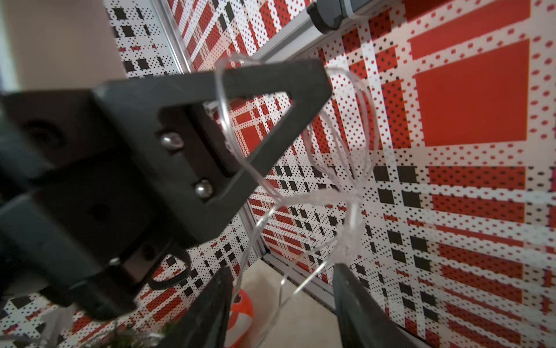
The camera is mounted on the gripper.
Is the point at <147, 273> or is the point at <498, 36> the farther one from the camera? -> The point at <498, 36>
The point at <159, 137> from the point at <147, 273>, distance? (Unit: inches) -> Approx. 1.9 inches
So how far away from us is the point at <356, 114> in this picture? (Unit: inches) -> Approx. 9.7 inches
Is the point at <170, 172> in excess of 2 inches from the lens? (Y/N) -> Y
